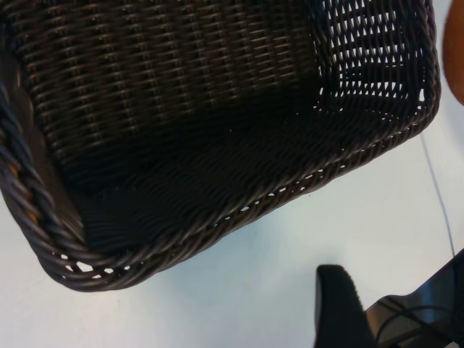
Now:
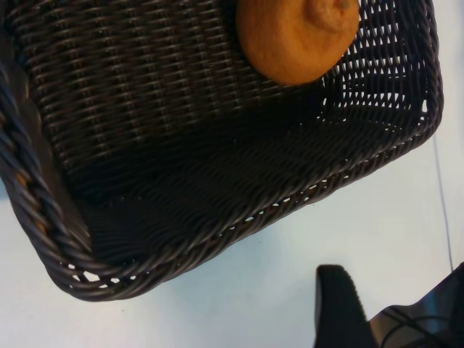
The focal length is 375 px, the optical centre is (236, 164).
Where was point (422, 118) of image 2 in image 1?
[419, 107]
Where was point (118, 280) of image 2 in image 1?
[112, 270]
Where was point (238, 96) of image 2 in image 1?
[235, 85]
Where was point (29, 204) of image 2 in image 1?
[20, 194]
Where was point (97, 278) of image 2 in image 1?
[90, 269]
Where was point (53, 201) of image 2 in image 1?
[44, 190]
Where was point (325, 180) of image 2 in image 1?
[321, 170]
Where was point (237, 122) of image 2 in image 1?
[233, 112]
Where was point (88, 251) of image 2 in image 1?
[81, 241]
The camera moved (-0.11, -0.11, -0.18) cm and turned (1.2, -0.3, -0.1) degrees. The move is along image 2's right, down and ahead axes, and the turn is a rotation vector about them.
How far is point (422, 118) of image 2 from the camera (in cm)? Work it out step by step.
Same point in image 1: (419, 107)
Lens distortion: small
With the camera's turn undone = (419, 107) rotated by (-1.2, 0.3, 0.1) degrees = (421, 115)
Disparity in y = 115 - 118 = -3 px, too small to triangulate
Depth ~ 22.3 cm
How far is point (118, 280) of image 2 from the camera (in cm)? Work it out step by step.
Same point in image 1: (112, 270)
Lens distortion: small
With the camera's turn undone = (112, 270) rotated by (-1.2, 0.3, 0.1) degrees = (113, 278)
Disparity in x = 113 - 118 = -5 px, too small to triangulate
Depth ~ 14.1 cm
